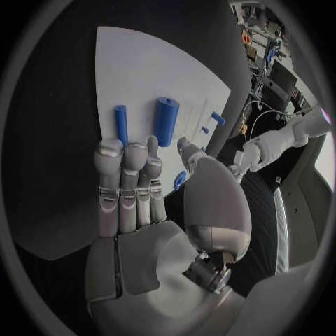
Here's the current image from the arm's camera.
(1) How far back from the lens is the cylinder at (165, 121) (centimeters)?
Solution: 12.8
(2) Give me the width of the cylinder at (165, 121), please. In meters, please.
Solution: 0.032
